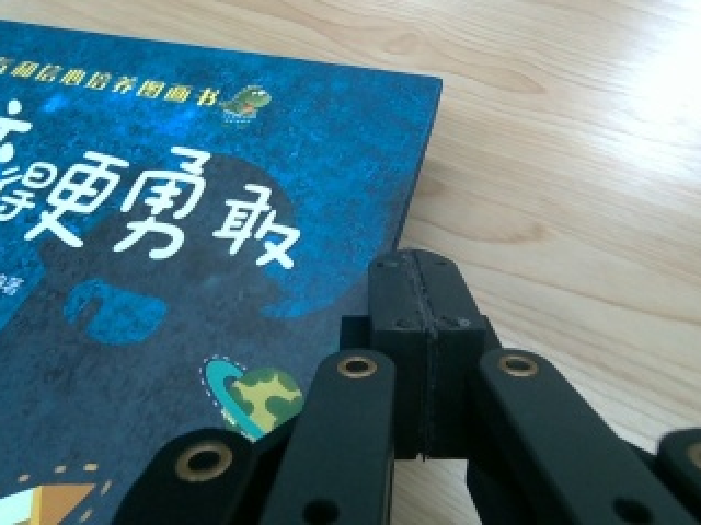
Is the wooden table located at column 651, row 197 at less than 8 centimeters from the camera? Yes or no? Answer: no
Measure the straight-line distance from the wooden table located at column 651, row 197 to the surface at column 320, row 154. I need it in cm. Answer: 10.4
Can you measure the surface at column 564, row 368 to the surface at column 472, row 31, in cm? Answer: 14.3
Can you tell how far the surface at column 369, row 394 is from the camera, in cm? Answer: 6.5
Estimate the distance between the camera and the surface at column 408, row 351. I need it in cm. Answer: 7.7
For this photo, is the surface at column 564, row 368 or the surface at column 631, row 53 closer to the camera? Answer: surface at column 564, row 368
